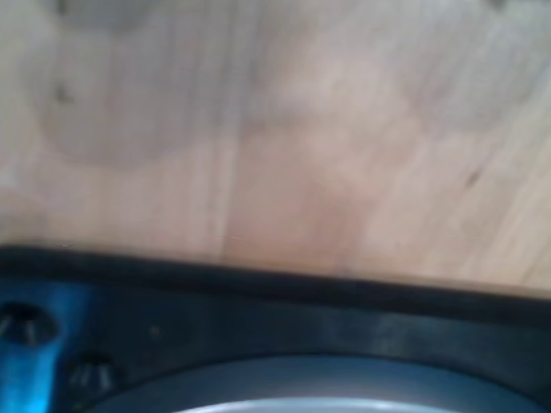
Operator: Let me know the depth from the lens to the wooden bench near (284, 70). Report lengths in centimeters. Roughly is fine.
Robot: The wooden bench near (284, 70) sits about 11 cm away.
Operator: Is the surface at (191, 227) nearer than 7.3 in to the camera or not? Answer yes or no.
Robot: yes
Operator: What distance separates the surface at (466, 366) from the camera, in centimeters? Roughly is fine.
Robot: I'd say 15 cm.
